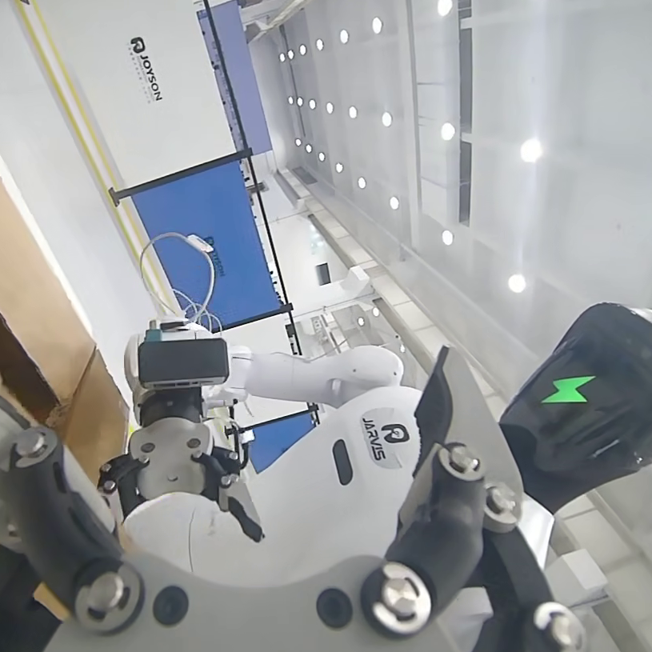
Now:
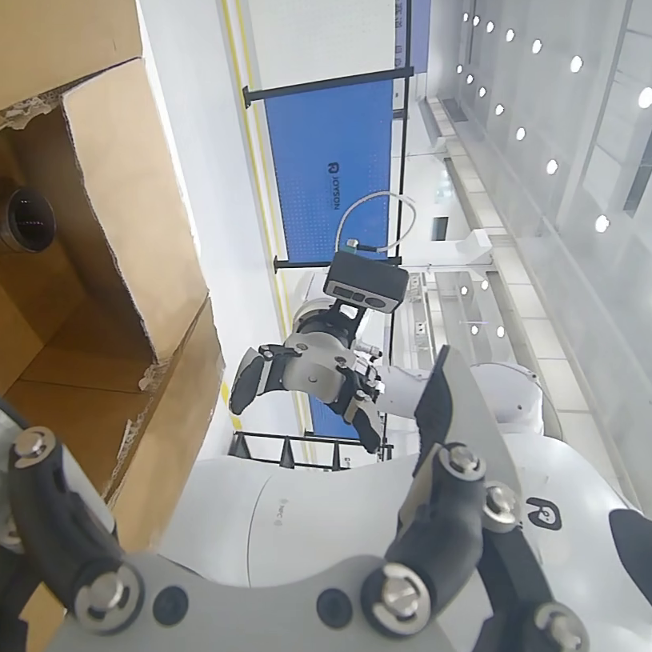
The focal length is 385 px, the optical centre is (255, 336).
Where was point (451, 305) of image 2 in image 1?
[355, 337]
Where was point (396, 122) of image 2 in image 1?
[254, 192]
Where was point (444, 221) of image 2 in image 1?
[324, 267]
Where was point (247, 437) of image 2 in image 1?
hidden
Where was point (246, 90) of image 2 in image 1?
[112, 190]
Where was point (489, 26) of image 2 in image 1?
[311, 103]
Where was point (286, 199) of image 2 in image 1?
[178, 277]
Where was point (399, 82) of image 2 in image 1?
[244, 161]
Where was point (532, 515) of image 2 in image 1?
[389, 439]
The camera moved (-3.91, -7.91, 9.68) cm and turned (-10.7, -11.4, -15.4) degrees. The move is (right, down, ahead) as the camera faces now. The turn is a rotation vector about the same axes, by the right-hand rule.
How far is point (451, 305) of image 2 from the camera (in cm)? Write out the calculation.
In image 1: (355, 337)
Lens distortion: small
With the camera's turn undone = (355, 337) rotated by (10.7, 11.4, 15.4) degrees = (449, 302)
Disparity in y = 302 - 305 = -3 px, too small to triangulate
Depth ≈ 598.8 cm
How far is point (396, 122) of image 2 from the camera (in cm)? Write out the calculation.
In image 1: (254, 192)
Lens distortion: small
With the camera's turn undone = (254, 192) rotated by (10.7, 11.4, 15.4) degrees = (389, 114)
Disparity in y = 114 - 122 = -8 px, too small to triangulate
Depth ≈ 260.7 cm
